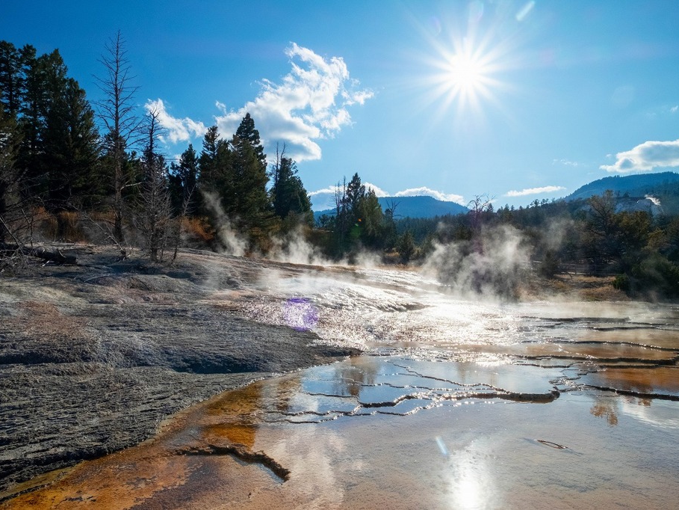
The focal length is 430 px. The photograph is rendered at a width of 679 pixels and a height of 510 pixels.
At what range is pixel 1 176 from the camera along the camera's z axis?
9088mm

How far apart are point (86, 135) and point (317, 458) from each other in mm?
24169

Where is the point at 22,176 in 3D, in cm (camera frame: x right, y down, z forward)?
(-779, -191, 1057)

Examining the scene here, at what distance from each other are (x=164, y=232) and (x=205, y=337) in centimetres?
617

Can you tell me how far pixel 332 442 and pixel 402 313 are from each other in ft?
23.7

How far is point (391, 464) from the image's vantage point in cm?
272

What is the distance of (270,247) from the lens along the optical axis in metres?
29.8

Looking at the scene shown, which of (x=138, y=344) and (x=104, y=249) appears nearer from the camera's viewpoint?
(x=138, y=344)

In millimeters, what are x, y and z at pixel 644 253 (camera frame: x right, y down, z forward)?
(17656, -58, 24999)

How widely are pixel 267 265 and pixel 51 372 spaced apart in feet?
34.5

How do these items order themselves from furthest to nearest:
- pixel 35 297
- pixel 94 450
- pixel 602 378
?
pixel 35 297, pixel 602 378, pixel 94 450

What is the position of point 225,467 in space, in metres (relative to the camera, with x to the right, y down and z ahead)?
(-0.71, 1.33, 2.70)

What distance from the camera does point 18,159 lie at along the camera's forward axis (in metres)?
20.0

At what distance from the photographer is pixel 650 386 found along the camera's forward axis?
4.59 meters

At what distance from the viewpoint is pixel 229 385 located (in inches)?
171

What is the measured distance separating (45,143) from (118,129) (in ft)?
33.2

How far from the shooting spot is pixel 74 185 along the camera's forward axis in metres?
21.1

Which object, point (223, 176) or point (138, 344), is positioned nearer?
point (138, 344)

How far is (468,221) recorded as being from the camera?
3892 centimetres

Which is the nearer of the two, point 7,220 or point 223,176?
point 7,220

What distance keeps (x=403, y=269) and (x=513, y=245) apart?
21.8ft

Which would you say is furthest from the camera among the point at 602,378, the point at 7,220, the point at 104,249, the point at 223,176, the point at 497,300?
the point at 223,176

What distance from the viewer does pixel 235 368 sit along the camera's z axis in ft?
16.2
